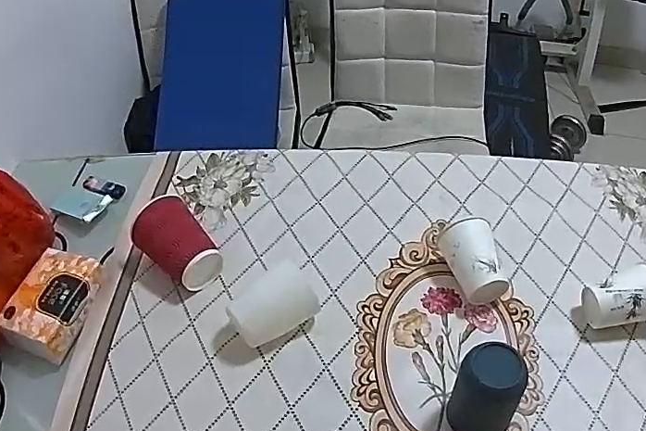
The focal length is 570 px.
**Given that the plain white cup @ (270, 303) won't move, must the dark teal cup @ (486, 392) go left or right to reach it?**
left

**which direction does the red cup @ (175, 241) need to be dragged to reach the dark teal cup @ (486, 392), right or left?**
right

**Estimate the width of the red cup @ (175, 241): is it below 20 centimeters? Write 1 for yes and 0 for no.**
1

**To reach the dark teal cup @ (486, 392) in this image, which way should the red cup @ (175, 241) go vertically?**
down

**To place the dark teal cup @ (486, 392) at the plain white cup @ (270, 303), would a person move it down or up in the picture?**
up

